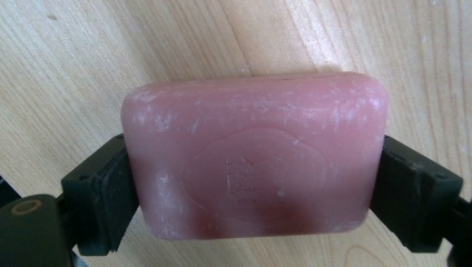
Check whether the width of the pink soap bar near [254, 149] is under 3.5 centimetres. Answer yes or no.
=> No.
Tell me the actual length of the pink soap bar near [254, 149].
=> Probably 7.1 centimetres.
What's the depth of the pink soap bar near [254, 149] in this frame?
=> 6.4 centimetres from the camera.
